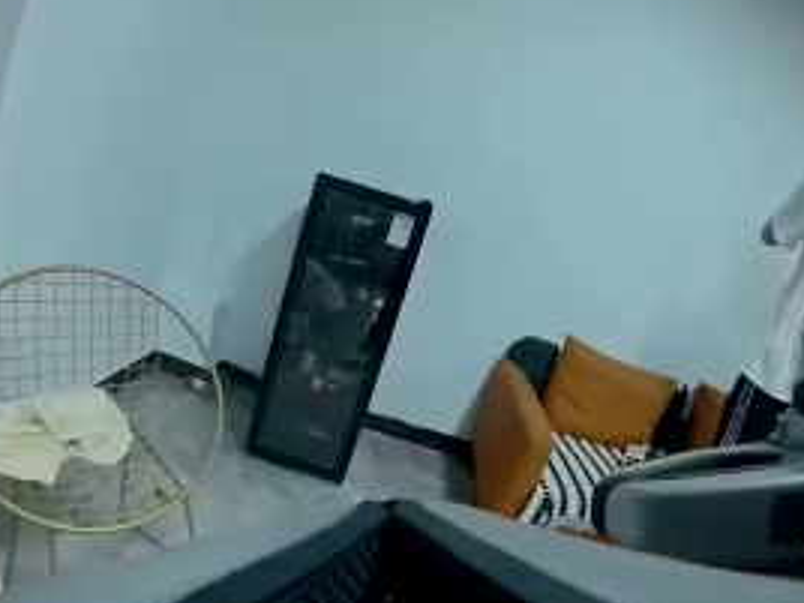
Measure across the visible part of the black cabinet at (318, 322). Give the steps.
Physical span ~ 38.7 cm
Edges: (276, 310), (388, 344)
Apparent span = sqrt((388 - 276)**2 + (344 - 310)**2) = 117 px
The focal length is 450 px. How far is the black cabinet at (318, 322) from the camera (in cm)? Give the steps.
Depth = focal length * physical span / apparent span = 450 * 38.7 / 117 = 148.8 cm
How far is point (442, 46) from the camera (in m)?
1.67
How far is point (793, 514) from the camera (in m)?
0.12
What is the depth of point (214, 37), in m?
1.56
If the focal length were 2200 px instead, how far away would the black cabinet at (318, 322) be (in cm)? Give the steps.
Depth = focal length * physical span / apparent span = 2200 * 38.7 / 117 = 727.7 cm
